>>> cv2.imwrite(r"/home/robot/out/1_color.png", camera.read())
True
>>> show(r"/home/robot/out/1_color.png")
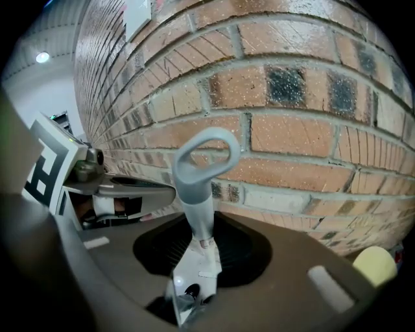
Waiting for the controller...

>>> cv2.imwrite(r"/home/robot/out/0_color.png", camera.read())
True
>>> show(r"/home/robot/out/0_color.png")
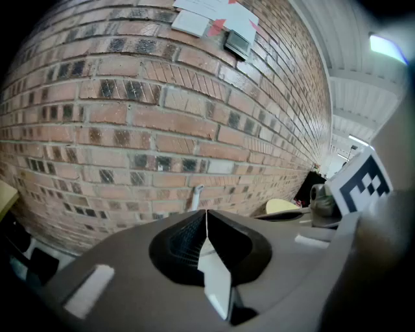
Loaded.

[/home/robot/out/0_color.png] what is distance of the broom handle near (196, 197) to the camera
36.4 cm
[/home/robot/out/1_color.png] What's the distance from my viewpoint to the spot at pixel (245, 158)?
14.0 cm
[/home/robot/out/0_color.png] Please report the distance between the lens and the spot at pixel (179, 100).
22.0 cm
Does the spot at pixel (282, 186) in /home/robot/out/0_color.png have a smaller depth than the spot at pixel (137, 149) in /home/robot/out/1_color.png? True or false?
false
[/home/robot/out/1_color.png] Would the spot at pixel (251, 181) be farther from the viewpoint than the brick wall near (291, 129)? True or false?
true
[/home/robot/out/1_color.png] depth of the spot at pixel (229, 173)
16.6 cm
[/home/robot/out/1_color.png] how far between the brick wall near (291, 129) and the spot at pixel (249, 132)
5.3 cm
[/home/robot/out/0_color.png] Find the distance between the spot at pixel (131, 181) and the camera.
25.3 cm
